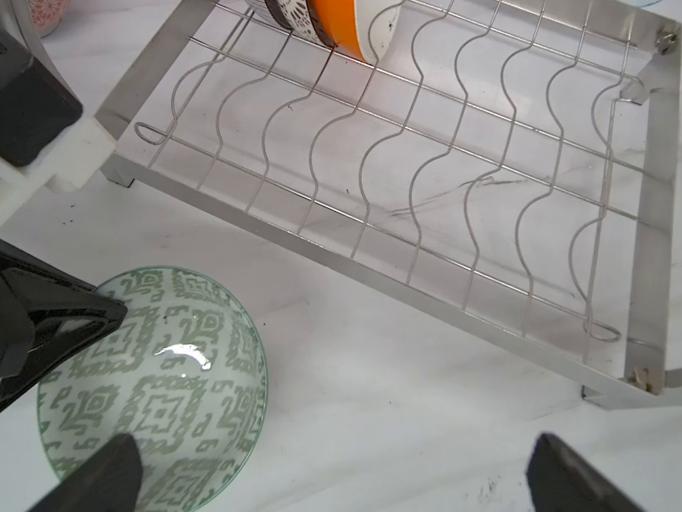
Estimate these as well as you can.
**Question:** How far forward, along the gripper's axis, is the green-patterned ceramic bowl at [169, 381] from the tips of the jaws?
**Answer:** Around 11.5 centimetres to go.

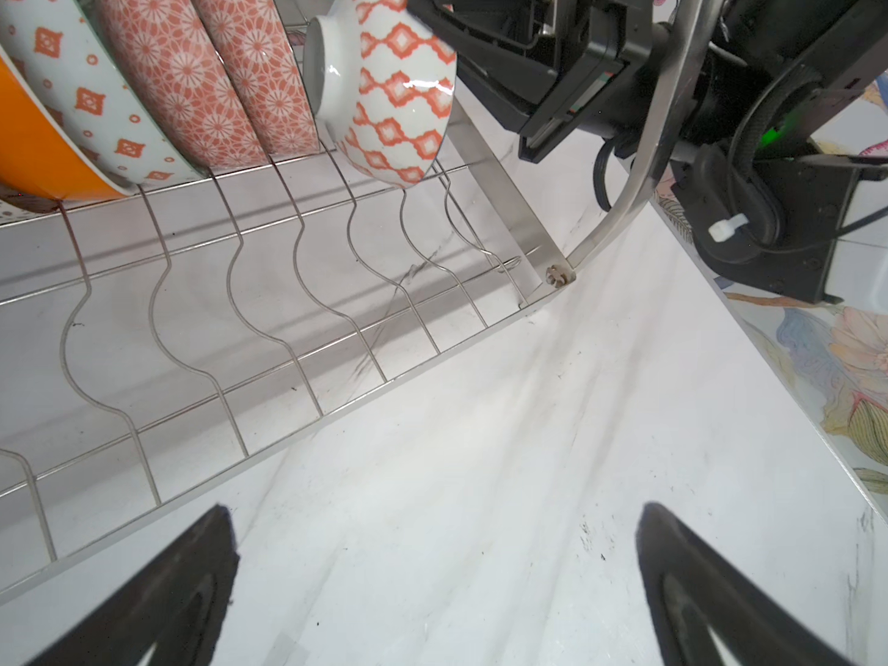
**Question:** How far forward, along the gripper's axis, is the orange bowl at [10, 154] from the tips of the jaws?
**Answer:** Around 10.5 centimetres to go.

